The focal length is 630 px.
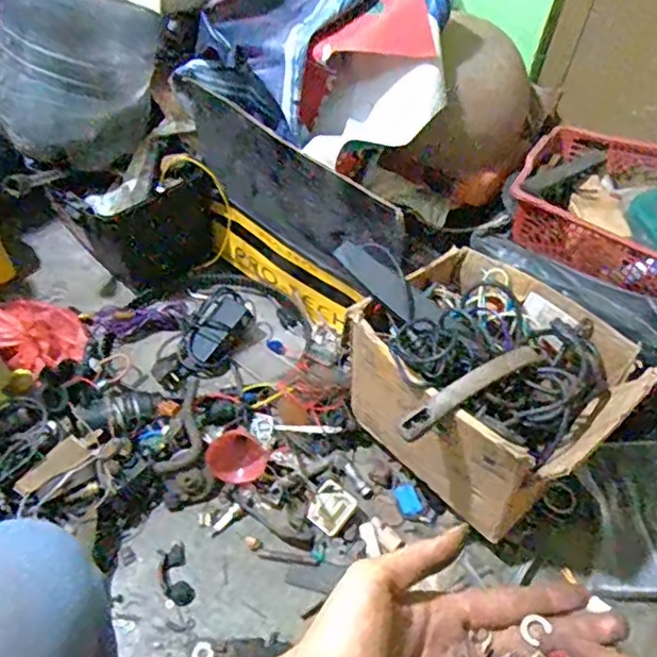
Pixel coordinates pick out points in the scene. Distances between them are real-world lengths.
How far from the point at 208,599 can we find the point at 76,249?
73.6 cm

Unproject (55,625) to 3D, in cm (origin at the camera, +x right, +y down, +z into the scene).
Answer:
(-16.3, 17.7, 37.5)

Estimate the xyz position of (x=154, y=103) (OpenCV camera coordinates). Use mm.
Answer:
(-285, -369, 1030)

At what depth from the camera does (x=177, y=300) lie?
1.072 meters

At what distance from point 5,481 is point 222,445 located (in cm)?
27.1

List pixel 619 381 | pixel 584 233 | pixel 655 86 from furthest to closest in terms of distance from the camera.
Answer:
pixel 655 86 → pixel 584 233 → pixel 619 381

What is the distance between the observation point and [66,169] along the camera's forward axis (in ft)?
3.277

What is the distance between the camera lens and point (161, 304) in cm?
106.0

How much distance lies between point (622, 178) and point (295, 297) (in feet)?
1.821

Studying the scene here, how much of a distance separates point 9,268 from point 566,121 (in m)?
0.985

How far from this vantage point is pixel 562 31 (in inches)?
36.85

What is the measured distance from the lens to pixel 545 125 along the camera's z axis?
39.87 inches

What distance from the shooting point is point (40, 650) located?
14.53 inches

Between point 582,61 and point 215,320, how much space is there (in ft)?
2.274

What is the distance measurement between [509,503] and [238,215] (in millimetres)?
618

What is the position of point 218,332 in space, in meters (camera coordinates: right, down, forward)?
(-0.178, 0.006, 1.015)

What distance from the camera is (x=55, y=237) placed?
1.185 metres

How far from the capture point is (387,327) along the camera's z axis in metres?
0.794

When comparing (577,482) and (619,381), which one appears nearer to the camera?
(619,381)

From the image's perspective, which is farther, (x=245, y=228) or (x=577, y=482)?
(x=245, y=228)

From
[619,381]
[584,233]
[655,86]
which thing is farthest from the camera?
[655,86]

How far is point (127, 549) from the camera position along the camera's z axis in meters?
0.798

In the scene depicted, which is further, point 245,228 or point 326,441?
point 245,228
